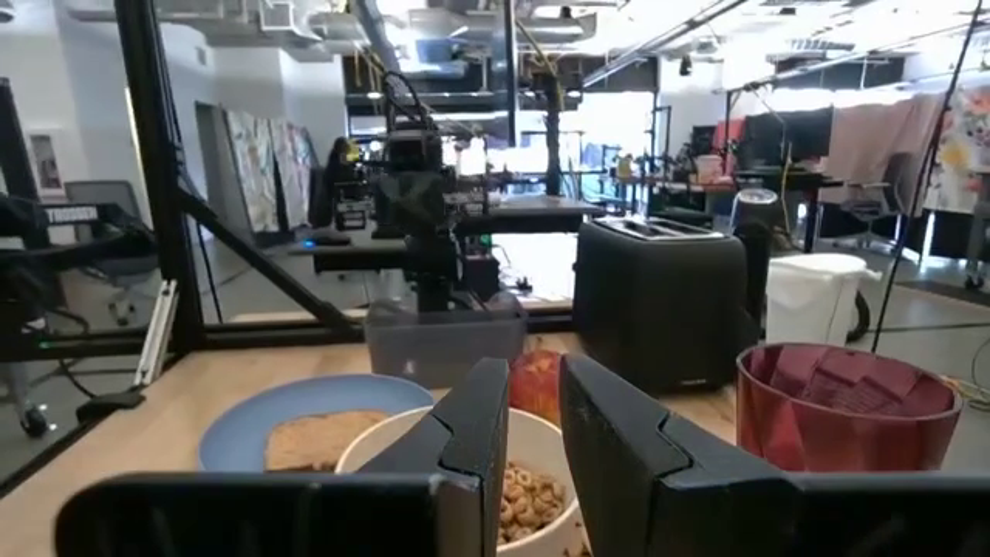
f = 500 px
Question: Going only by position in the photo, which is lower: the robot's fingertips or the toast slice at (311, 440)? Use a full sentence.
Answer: The toast slice at (311, 440) is lower in the photo.

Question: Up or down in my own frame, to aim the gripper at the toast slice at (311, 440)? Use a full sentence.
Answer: To aim directly at the toast slice at (311, 440), the end effector must shift, in its own frame, down.

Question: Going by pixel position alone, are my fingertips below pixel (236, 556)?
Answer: No.

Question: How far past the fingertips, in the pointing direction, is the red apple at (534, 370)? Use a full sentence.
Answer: Measured along the approach axis, the fingertips are short of the red apple at (534, 370) by 10.9 inches.

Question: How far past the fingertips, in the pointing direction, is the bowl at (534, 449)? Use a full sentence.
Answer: Measured along the approach axis, the fingertips are short of the bowl at (534, 449) by 7.7 inches.

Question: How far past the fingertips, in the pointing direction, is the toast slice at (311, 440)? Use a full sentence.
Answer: Measured along the approach axis, the fingertips are short of the toast slice at (311, 440) by 10.5 inches.

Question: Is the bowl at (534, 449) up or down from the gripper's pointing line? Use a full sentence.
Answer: For pointing at the bowl at (534, 449), the required vertical shift in the gripper frame is down.

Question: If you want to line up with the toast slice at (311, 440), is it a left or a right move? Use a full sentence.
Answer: With the gripper as reference, the toast slice at (311, 440) sits to the left.

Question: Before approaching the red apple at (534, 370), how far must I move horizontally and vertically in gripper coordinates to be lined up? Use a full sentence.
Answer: The sideways and vertical offset from the gripper's axis to the red apple at (534, 370) is 1.0 inches to the right and 6.4 inches down.

